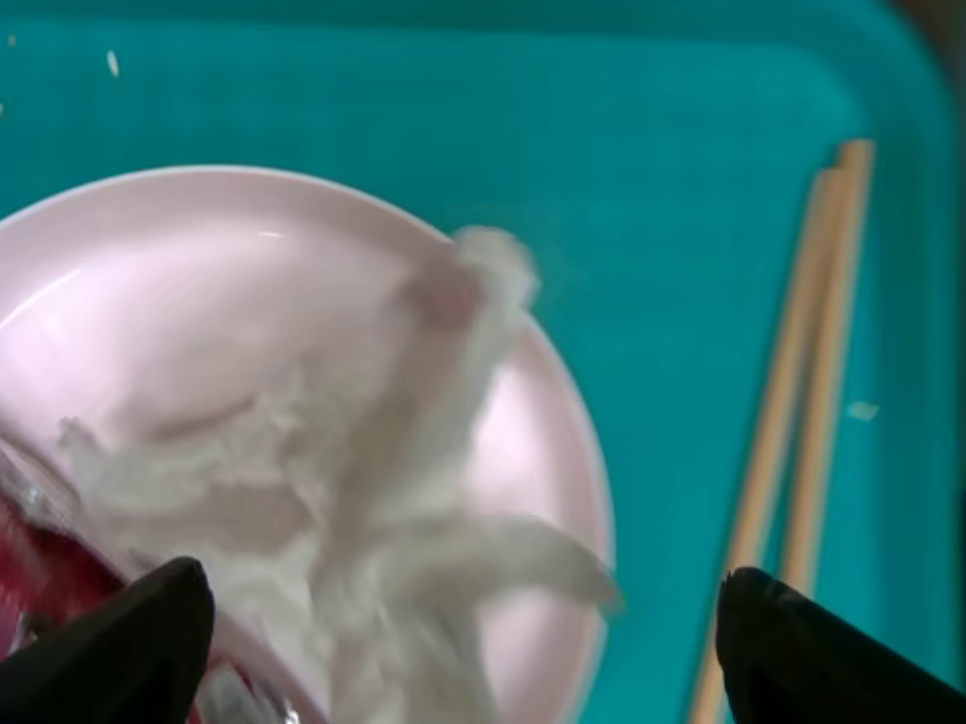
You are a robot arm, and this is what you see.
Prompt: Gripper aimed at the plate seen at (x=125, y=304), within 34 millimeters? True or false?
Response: False.

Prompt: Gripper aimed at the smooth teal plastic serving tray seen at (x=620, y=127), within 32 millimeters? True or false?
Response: False.

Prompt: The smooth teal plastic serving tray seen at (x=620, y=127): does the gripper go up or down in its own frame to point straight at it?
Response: Up.

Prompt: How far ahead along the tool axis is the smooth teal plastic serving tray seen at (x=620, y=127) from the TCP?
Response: 130 millimeters.

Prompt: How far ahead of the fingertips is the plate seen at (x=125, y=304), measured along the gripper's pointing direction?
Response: 79 millimeters.

